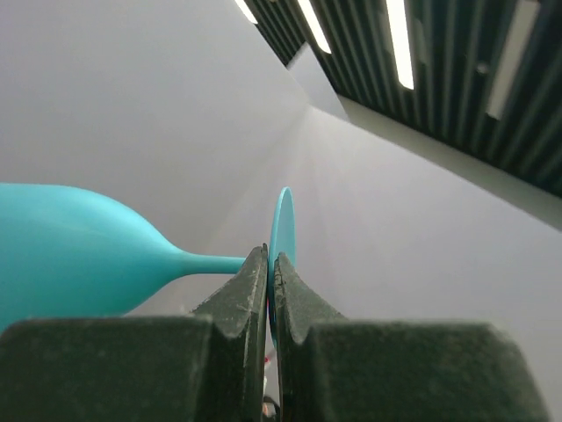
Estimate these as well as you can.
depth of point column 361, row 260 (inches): 35.8
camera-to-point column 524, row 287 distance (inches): 29.1
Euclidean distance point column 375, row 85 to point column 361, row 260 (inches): 128.7
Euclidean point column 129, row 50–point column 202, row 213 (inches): 19.7
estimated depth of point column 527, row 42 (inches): 83.2
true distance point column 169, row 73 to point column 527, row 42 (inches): 94.1
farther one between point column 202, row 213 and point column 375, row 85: point column 375, row 85
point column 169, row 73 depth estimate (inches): 28.9
